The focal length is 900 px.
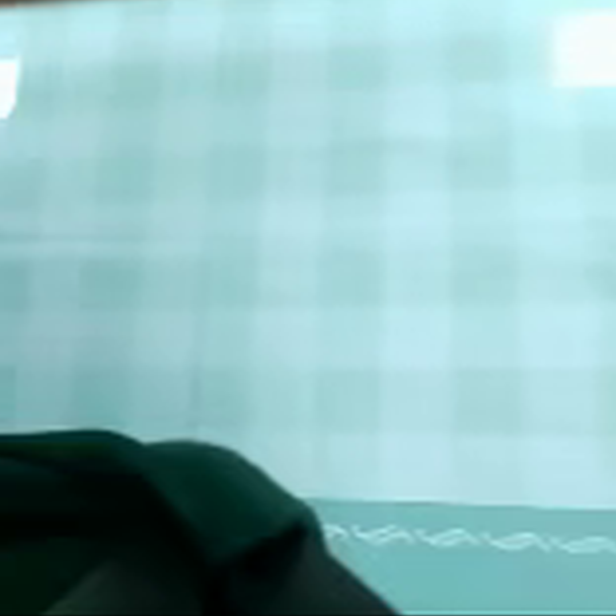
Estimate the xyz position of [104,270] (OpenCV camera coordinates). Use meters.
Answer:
(-0.139, -0.026, 0.608)

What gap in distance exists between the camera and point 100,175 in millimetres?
636

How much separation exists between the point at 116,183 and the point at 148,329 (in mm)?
114

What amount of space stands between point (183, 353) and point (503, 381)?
198 millimetres

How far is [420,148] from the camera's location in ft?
2.00

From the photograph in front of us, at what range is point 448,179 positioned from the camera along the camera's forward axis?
600 millimetres

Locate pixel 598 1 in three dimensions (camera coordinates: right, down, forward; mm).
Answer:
(189, -202, 629)

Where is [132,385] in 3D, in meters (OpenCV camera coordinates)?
(-0.114, 0.050, 0.578)

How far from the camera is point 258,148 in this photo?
627 mm

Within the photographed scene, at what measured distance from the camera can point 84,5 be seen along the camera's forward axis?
0.69m

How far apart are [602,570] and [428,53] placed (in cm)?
35.2

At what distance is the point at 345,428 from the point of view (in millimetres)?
550

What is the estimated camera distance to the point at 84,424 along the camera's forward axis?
571 millimetres

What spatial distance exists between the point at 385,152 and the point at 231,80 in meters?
0.13

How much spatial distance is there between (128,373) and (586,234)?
0.977 ft

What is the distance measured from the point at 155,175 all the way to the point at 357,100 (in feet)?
0.48

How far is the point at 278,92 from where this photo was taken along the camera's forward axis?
641 millimetres

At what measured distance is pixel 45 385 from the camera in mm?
584
